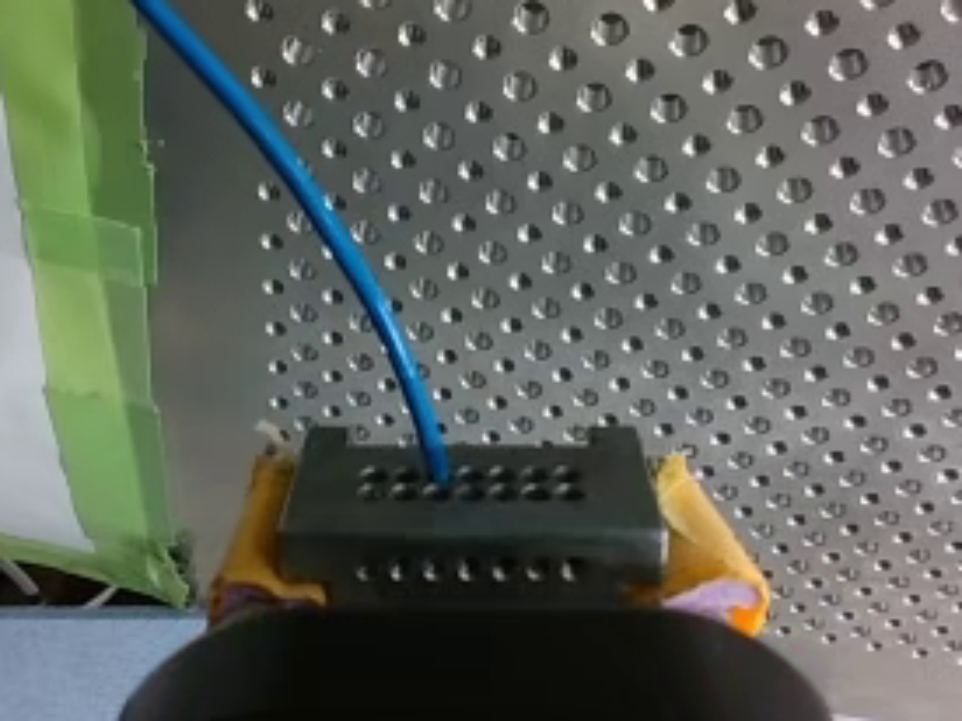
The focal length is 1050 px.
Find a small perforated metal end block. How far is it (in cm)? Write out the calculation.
Location: (536, 533)
Edge pixels: (285, 516), (659, 516)
Size in pixels = 659 - 285 = 374 px
Physical size ≈ 4.0 cm
Distance = focal length * physical size / size in pixels = 1050 * 4.0 / 374 = 11.2 cm
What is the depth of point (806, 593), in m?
0.438
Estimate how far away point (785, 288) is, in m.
0.319
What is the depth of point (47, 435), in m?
0.428
